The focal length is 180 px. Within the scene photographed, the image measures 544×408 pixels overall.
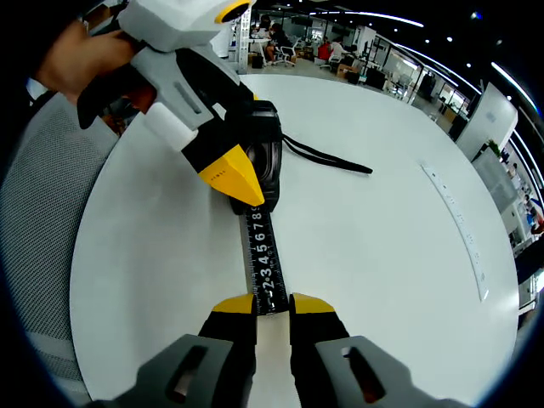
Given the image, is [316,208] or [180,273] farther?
[316,208]

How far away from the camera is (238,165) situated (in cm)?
10.6

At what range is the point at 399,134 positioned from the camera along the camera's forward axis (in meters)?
0.314

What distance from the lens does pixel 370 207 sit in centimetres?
18.3

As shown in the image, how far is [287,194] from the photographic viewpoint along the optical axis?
7.16 inches

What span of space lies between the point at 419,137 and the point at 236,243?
52.5 centimetres

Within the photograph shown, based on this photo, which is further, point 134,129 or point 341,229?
point 134,129

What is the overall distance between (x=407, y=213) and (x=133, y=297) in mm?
312

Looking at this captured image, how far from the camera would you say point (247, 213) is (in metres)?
0.153

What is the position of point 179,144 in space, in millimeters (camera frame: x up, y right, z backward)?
(37, -54, -87)

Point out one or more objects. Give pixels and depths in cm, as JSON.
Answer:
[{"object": "case", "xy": [263, 161], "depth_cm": 12.7}]

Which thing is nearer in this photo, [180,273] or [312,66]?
[180,273]

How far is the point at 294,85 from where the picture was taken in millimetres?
389

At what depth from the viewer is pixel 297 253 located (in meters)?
0.148

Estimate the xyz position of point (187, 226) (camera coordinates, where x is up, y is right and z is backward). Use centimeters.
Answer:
(-1.4, -8.0, -15.1)

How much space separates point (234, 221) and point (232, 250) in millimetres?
28

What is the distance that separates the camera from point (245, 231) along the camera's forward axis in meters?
0.151

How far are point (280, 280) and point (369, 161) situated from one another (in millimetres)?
211
